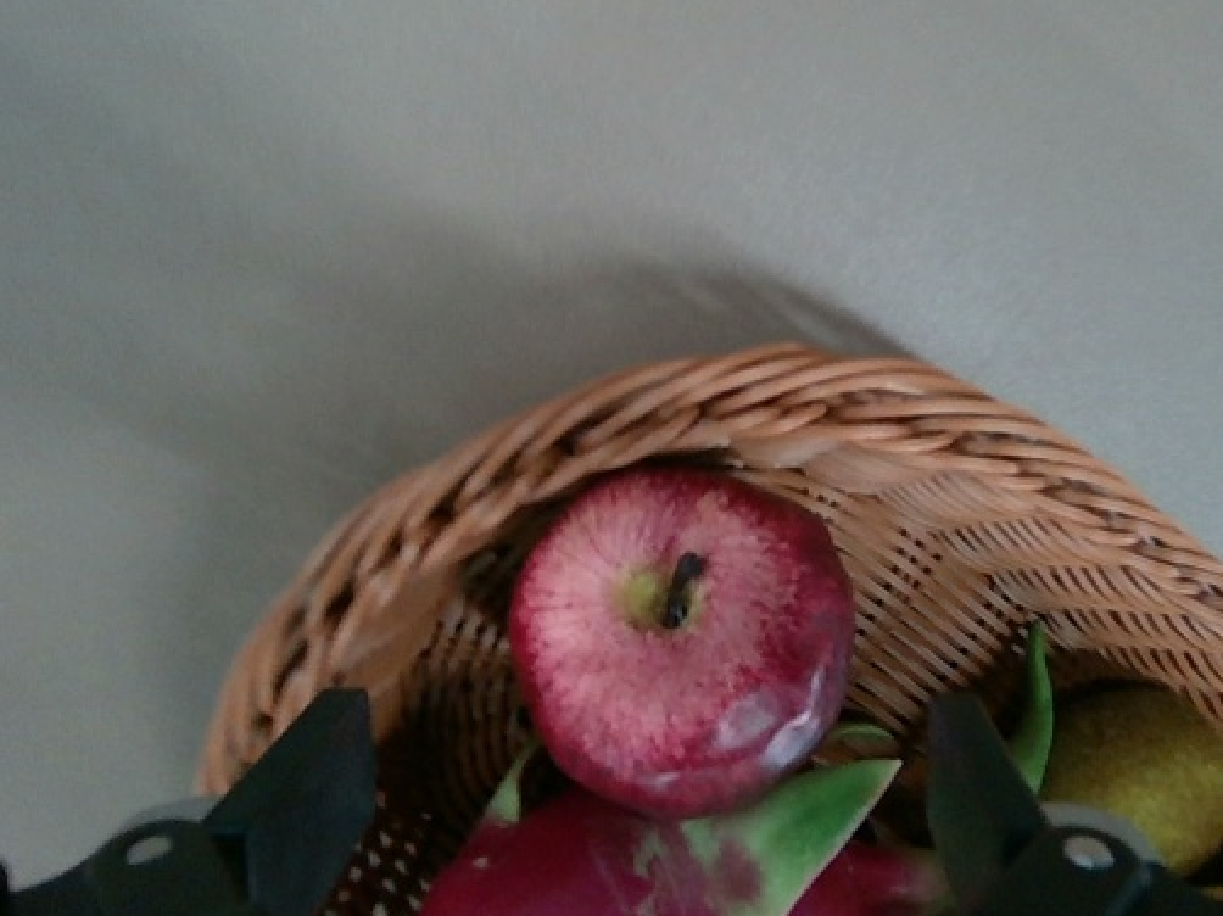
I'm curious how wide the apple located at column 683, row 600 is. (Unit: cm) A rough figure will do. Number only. 7
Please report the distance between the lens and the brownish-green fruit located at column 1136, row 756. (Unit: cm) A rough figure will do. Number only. 27
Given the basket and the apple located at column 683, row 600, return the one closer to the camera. apple
